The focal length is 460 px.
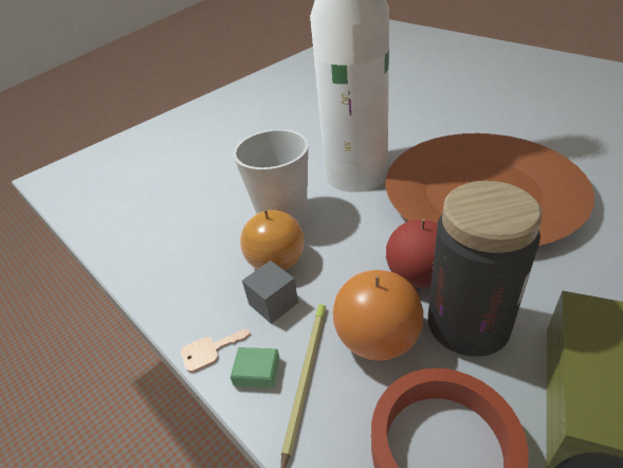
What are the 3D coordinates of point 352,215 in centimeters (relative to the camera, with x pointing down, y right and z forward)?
(-2.0, 4.5, 50.2)

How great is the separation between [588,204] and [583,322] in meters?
0.187

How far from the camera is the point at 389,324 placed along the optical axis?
322mm

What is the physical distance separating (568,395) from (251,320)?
0.248 meters

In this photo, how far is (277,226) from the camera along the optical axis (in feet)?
1.363

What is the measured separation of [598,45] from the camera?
2.337 m

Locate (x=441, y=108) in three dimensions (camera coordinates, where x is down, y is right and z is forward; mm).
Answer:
(-183, 190, 665)

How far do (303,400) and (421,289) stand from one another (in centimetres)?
14.9

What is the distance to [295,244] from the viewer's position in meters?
0.421

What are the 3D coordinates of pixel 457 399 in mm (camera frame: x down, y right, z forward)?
(119, 105, 327)

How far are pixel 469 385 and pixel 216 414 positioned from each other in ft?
0.609

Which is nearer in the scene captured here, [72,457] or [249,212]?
[249,212]

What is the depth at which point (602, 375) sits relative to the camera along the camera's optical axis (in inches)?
11.19

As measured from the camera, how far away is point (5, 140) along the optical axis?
7.217 ft

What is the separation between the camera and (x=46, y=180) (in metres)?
0.625

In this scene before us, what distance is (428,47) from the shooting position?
848 mm

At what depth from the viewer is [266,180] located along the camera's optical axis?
433 mm

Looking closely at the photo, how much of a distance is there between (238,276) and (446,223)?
0.226 meters

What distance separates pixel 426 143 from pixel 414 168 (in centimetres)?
5.3
